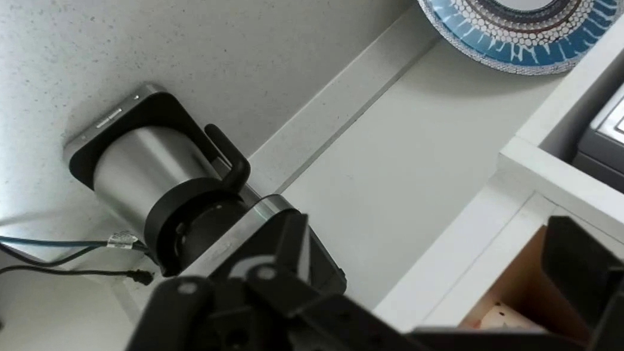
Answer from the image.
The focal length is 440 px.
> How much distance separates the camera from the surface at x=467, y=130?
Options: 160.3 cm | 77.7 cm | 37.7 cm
77.7 cm
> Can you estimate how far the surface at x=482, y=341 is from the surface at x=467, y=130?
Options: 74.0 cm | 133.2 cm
74.0 cm
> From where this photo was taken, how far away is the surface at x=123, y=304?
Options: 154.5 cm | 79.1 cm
79.1 cm
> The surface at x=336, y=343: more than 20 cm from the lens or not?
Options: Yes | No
No
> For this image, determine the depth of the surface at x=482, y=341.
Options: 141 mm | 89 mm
89 mm
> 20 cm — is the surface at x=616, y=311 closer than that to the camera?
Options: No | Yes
Yes
